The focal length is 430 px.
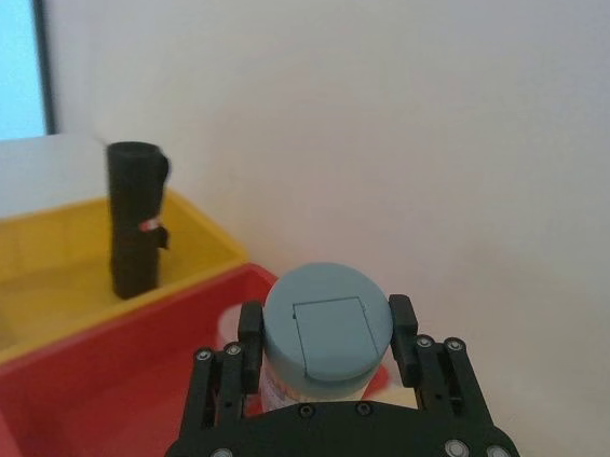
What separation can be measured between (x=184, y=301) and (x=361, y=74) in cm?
24.3

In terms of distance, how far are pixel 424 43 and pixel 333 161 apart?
13.2cm

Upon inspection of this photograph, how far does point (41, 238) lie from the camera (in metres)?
0.423

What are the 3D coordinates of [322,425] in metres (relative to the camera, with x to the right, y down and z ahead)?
(0.004, 0.051, 0.109)

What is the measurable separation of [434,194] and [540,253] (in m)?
0.089

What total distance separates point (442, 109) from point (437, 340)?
19.9 centimetres

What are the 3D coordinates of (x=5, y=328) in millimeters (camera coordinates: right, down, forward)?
(-266, 89, 378)

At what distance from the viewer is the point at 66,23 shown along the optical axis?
709 mm

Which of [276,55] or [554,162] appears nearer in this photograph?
[554,162]

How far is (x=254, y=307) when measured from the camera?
171 millimetres

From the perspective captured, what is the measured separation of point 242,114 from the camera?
0.467 metres

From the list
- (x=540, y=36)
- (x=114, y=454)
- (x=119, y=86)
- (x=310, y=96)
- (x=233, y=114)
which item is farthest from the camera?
(x=119, y=86)

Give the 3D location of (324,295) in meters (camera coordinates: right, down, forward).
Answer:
(0.008, 0.027, 0.168)

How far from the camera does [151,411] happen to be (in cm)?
33.8

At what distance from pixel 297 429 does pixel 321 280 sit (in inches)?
2.81

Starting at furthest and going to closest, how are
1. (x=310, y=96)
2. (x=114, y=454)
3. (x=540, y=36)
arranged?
(x=310, y=96) → (x=114, y=454) → (x=540, y=36)

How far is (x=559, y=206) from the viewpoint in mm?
278

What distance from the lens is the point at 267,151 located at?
1.497ft

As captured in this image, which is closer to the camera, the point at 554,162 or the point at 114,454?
the point at 554,162

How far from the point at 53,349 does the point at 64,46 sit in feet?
2.124

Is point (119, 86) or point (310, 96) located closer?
point (310, 96)

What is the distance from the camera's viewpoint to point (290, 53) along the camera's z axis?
39.9 cm

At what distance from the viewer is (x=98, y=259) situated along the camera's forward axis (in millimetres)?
468
